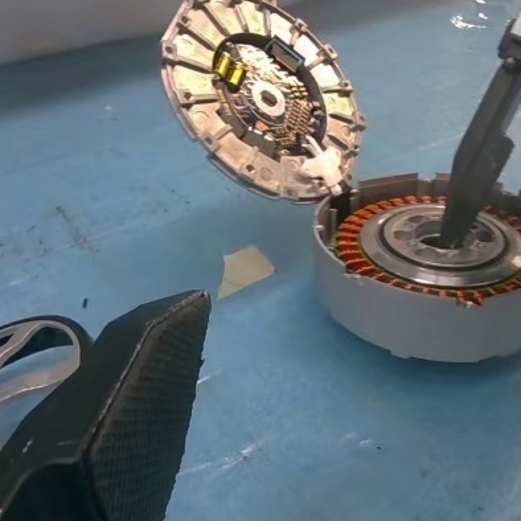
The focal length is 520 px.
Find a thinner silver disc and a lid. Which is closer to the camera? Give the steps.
Thinner silver disc: pixel (400, 237), depth: about 19.1 cm
Lid: pixel (255, 85), depth: about 21.5 cm
Depths: 19.1 < 21.5
Closer to the camera: thinner silver disc
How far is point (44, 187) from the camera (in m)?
0.309
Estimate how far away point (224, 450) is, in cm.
15.8
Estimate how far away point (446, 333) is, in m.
0.161
